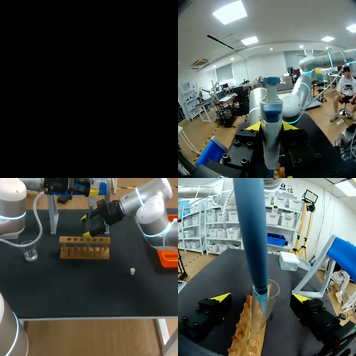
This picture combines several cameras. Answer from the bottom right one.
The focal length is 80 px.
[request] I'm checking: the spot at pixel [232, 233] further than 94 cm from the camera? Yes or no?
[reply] yes
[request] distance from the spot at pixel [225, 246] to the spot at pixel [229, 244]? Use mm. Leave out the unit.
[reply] 122
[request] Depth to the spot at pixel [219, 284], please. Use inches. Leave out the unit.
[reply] 12.0
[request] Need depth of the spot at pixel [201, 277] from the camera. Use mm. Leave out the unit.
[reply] 305
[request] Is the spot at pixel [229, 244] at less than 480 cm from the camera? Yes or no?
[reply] yes
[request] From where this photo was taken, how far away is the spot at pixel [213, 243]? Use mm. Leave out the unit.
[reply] 2044
